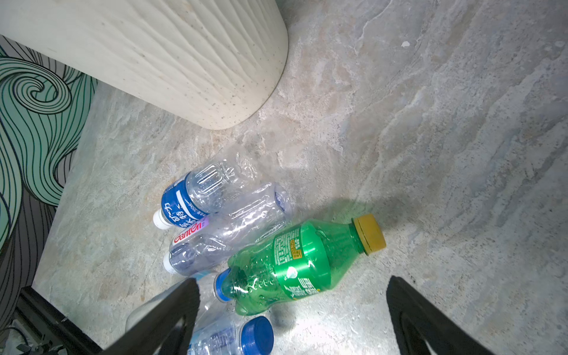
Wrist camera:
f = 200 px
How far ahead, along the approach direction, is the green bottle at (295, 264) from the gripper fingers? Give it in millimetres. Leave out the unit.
57
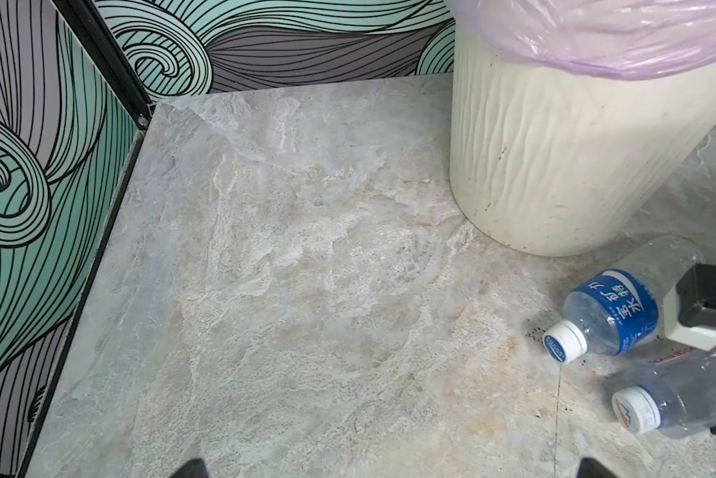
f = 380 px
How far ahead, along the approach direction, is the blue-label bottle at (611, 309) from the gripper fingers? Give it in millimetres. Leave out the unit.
204
